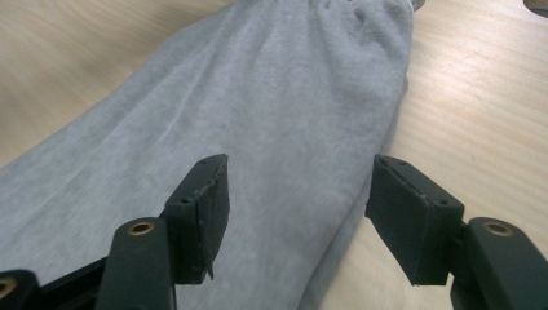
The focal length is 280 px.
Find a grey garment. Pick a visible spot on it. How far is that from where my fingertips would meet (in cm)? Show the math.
Where the fingertips would meet: pixel (295, 171), depth ≈ 11.2 cm
Grey garment: pixel (270, 87), depth ≈ 22.5 cm
Ahead = object depth - fingertip depth = 22.5 - 11.2 = 11.3 cm
Right of the fingertips ≈ -1.1 cm
Down from the fingertips ≈ -6.1 cm
Distance = sqrt(ahead^2 + right^2 + down^2) = sqrt(11.3^2 + (-1.1)^2 + (-6.1)^2) = 12.9 cm
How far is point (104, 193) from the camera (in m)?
0.188
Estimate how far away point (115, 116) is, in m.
0.225
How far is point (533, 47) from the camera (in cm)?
21.8
